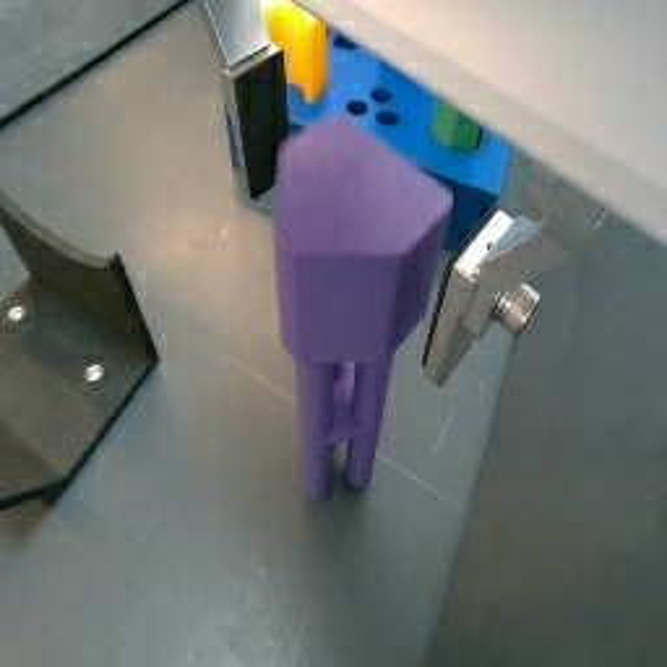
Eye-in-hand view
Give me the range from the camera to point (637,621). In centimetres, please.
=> I'd estimate 14.5 cm.
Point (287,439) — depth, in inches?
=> Maybe 9.9 in.
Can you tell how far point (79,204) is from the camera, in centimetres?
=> 35.0 cm or so.
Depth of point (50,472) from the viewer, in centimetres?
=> 22.8 cm, roughly.
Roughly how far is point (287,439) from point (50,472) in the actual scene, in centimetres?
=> Looks like 13.5 cm.
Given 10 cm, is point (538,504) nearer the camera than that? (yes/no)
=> No.
